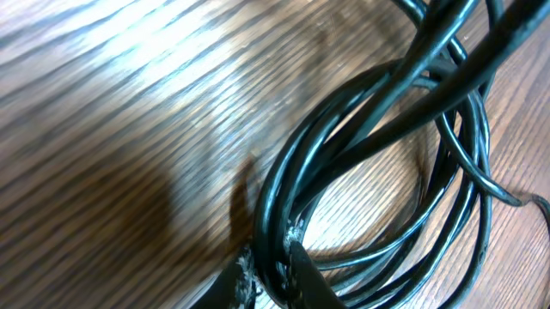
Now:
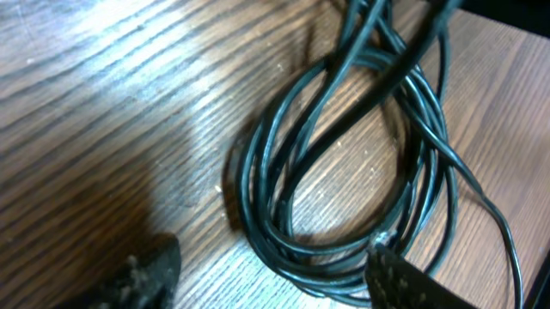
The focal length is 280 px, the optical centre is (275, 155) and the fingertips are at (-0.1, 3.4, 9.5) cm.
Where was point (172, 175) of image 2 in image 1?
[210, 136]
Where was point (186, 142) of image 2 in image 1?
[224, 102]
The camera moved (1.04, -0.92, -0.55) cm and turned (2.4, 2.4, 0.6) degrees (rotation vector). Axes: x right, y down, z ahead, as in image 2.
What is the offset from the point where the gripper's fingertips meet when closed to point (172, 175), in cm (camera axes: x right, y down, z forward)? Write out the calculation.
Match in image 1: (210, 136)
Lens distortion: small
Without the rotation = (210, 136) rotated by (-2.4, -2.4, -0.6) degrees = (198, 148)
Disparity in y = 148 − 175 = -27 px
Pixels from centre = 148 − 155 = -7 px
Depth = (focal length × move down − pixels from centre × move ahead) ÷ disparity = (280 × (-0.92) − (-7) × (-0.55)) ÷ (-27) = (-257.6 − 3.85) ÷ (-27) = -261.45 ÷ (-27) = 9.7 cm
Right of the camera = (x − centre x) × depth ÷ focal length = (172 − 275) × 9.7 ÷ 280 = -3.6 cm
Down from the camera = (y − centre y) × depth ÷ focal length = (175 − 155) × 9.7 ÷ 280 = 0.7 cm
From the fingertips = (right, down, depth) − fingertips = (-3.6, 0.7, 9.7) − (-0.1, 3.4, 9.5) = (-3.5, -2.7, 0.2) cm
Is that point where the fingertips would close? no
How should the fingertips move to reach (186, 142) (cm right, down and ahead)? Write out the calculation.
Match in image 1: (224, 102)
Lens distortion: small
Without the rotation = (224, 102) rotated by (-2.4, -2.4, -0.6) degrees = (212, 114)
Disparity in y = 114 − 142 = -28 px
Pixels from centre = 114 − 155 = -41 px
Depth = (focal length × move down − pixels from centre × move ahead) ÷ disparity = (280 × (-0.92) − (-41) × (-0.55)) ÷ (-28) = (-257.6 − 22.55) ÷ (-28) = -280.15 ÷ (-28) = 10.0 cm
Right of the camera = (x − centre x) × depth ÷ focal length = (186 − 275) × 10.0 ÷ 280 = -3.2 cm
Down from the camera = (y − centre y) × depth ÷ focal length = (142 − 155) × 10.0 ÷ 280 = -0.5 cm
From the fingertips = (right, down, depth) − fingertips = (-3.2, -0.5, 10.0) − (-0.1, 3.4, 9.5) = (-3.1, -3.9, 0.5) cm
Is that point where the fingertips would close? no
